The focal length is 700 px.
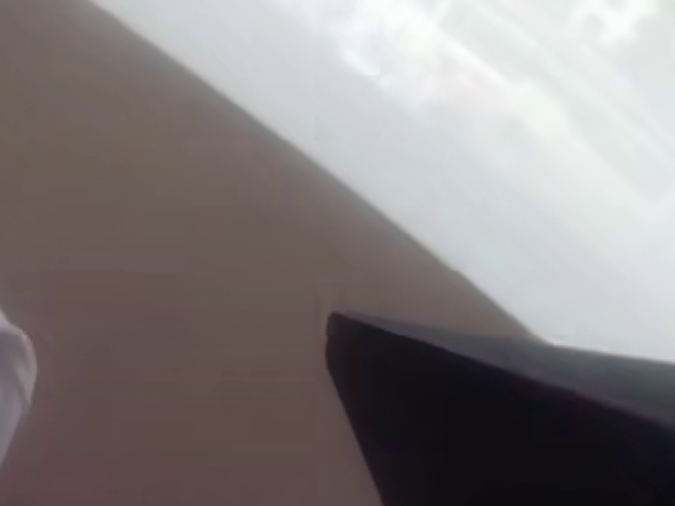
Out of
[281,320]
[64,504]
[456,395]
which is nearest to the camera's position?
[456,395]

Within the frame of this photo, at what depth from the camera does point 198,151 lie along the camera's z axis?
276 mm

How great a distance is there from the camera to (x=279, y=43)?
21.45 inches

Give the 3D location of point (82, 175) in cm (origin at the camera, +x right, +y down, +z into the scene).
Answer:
(-9.7, -2.9, 25.4)

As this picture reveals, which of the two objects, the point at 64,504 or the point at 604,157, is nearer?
the point at 64,504

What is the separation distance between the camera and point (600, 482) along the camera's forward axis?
61mm

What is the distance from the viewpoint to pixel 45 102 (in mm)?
261

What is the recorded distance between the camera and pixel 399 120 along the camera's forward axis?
54.1 cm

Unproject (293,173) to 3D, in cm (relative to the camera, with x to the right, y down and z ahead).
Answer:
(-1.8, -3.3, 28.8)

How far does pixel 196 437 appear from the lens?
230 millimetres

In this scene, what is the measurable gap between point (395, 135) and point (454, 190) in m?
0.065

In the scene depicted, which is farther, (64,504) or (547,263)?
(547,263)

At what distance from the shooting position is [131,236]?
25.1 centimetres

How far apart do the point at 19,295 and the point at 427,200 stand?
0.399m

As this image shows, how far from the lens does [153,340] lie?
0.781 feet

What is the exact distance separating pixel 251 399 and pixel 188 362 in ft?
0.085

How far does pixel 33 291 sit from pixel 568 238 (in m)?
0.418

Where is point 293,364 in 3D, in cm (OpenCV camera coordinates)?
(-1.5, 4.0, 25.3)

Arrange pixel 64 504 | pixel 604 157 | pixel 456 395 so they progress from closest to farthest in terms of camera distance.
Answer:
pixel 456 395 < pixel 64 504 < pixel 604 157

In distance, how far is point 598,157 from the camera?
471 millimetres

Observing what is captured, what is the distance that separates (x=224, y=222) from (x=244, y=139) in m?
0.042

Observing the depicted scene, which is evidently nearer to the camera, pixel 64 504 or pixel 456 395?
pixel 456 395

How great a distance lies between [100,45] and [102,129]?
4.5 cm
